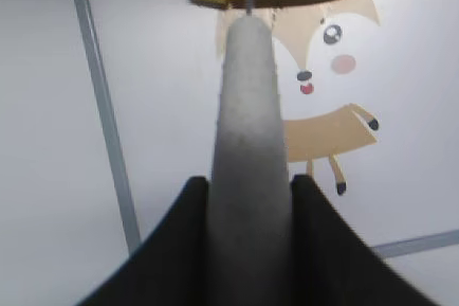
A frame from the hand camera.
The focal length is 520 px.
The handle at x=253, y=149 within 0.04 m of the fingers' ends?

Yes

